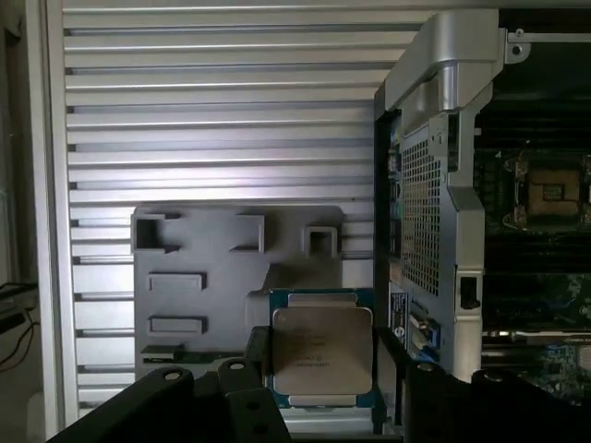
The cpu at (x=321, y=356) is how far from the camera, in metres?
Estimated at 0.139 m.
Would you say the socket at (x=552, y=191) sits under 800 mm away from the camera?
yes
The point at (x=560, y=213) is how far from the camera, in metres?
It's 0.362 m away.
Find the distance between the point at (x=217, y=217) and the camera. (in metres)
The depth is 0.374 m.
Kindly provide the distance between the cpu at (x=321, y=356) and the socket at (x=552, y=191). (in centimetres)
Just about 34.6 cm.
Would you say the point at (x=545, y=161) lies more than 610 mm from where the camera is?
no
